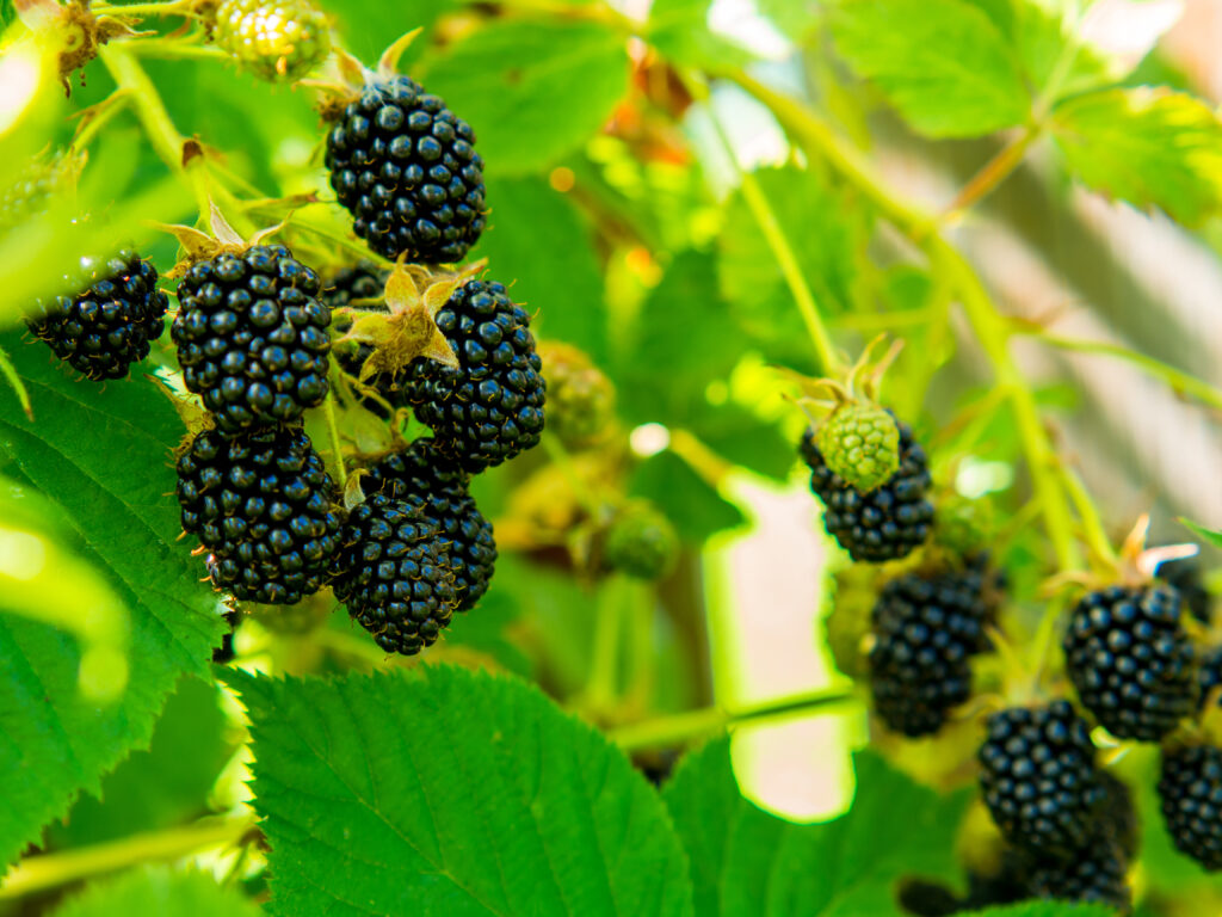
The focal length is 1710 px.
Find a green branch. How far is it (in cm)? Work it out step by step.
Location: (724, 720)
Opposite edges: (612, 740), (857, 696)
Apparent size = sqrt((857 - 612)^2 + (740 - 696)^2) = 249 px
Real size ≈ 4.0 cm
Depth = focal length * real size / apparent size = 1710 * 4.0 / 249 = 27.5 cm
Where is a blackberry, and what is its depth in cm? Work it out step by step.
Location: (482, 380)
Opposite edges: (477, 471), (482, 283)
Apparent size = sqrt((482 - 477)^2 + (471 - 283)^2) = 188 px
Real size ≈ 2.2 cm
Depth = focal length * real size / apparent size = 1710 * 2.2 / 188 = 20.0 cm
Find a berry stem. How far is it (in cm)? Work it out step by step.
Location: (958, 283)
Opposite edges: (739, 69), (1079, 561)
Apparent size = sqrt((1079 - 739)^2 + (561 - 69)^2) = 598 px
Real size ≈ 9.8 cm
Depth = focal length * real size / apparent size = 1710 * 9.8 / 598 = 28.0 cm
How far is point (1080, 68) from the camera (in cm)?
29.2
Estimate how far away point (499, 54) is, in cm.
28.3
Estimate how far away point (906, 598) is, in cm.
25.7
